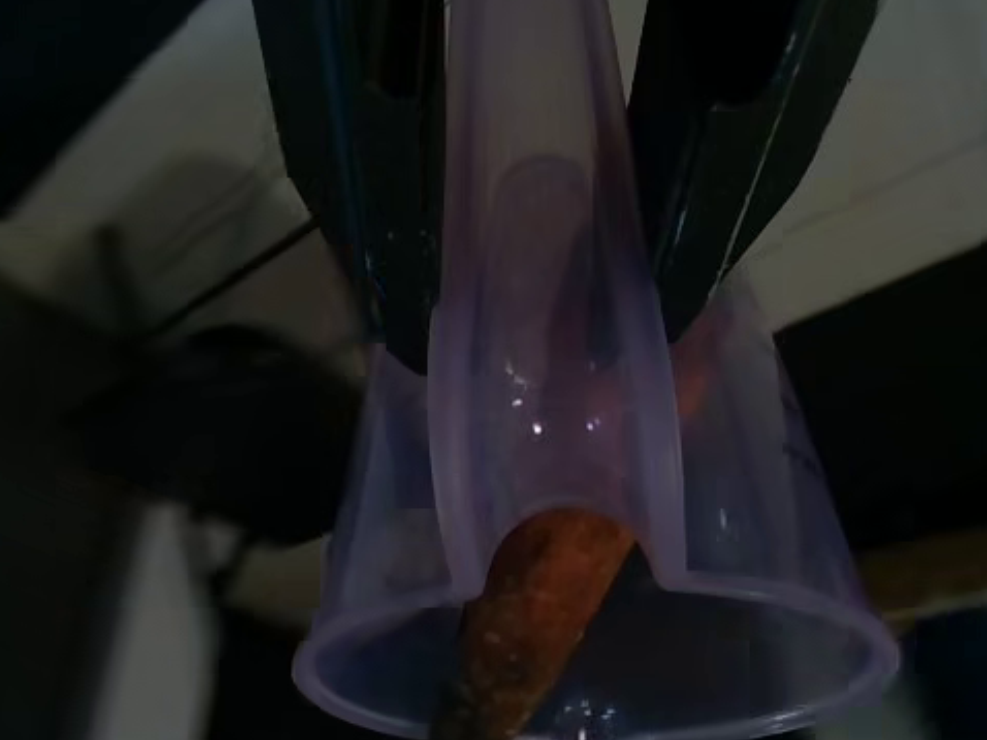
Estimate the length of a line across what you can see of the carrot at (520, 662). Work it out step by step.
True size: about 1.7 cm
Opposite edges: (462, 629), (555, 682)
Apparent size = sqrt((555 - 462)^2 + (682 - 629)^2) = 107 px
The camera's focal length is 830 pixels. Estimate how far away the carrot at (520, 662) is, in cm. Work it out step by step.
Distance = focal length * true size / apparent size = 830 * 1.7 / 107 = 13.2 cm
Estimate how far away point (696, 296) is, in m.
0.085
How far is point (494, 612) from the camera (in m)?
0.122
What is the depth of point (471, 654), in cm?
12.6
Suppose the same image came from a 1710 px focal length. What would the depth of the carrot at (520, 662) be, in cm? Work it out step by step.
Distance = focal length * true size / apparent size = 1710 * 1.7 / 107 = 27.2 cm
